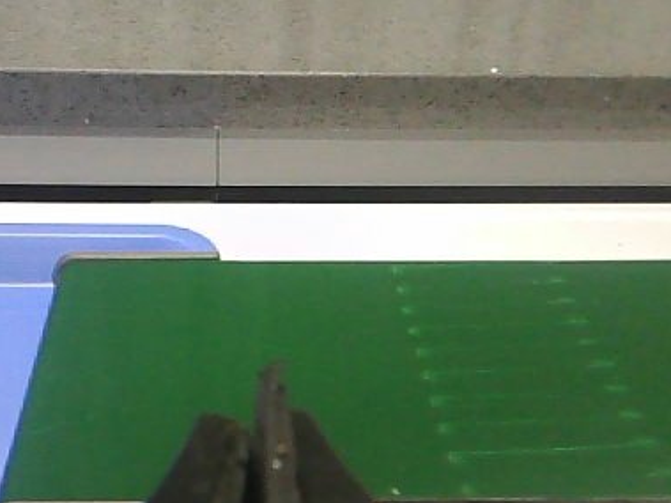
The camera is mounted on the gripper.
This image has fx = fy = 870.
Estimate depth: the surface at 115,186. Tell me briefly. I'd say 23.1 in.
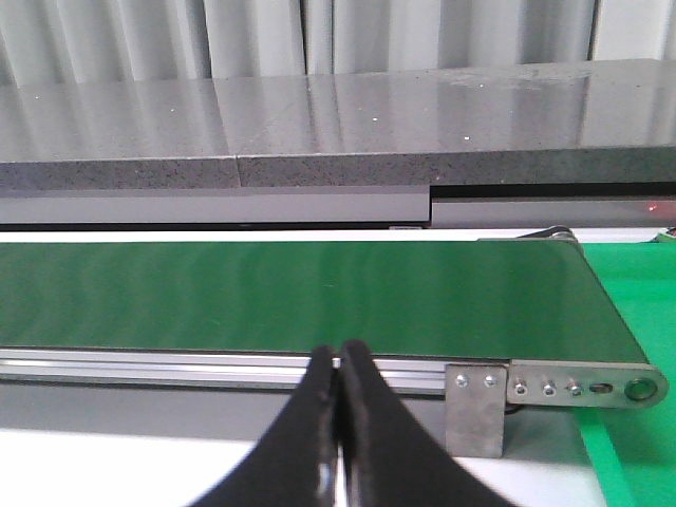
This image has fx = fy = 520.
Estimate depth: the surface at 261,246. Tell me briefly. I'd say 17.4 in.
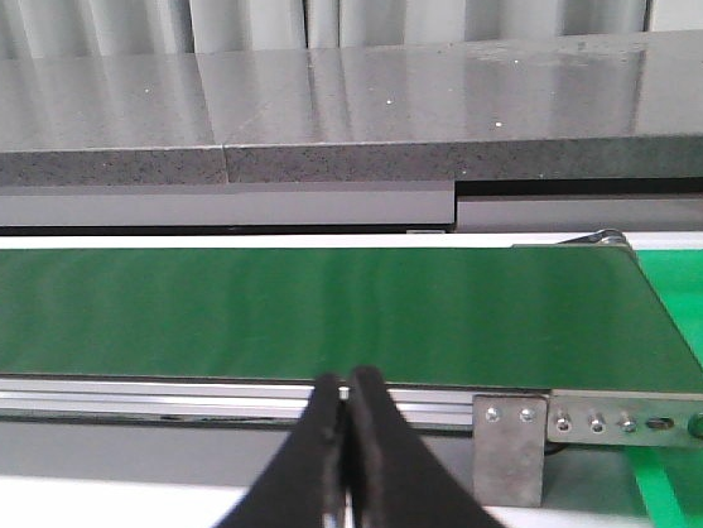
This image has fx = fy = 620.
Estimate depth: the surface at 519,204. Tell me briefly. I'd say 23.6 in.
